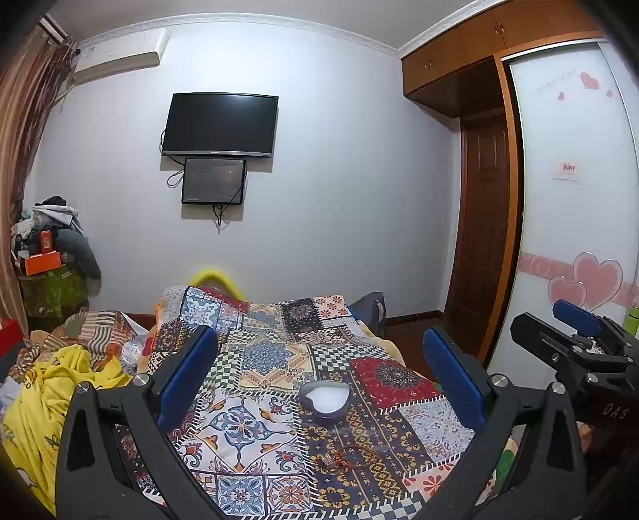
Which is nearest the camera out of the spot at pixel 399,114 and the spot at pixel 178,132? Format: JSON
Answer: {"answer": "spot at pixel 178,132"}
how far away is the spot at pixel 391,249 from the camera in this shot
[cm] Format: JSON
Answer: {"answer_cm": 194}
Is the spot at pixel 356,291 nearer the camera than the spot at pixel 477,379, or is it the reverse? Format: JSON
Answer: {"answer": "spot at pixel 477,379"}
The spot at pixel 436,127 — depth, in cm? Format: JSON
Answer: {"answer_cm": 188}
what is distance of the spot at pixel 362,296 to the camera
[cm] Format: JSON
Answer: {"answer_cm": 194}
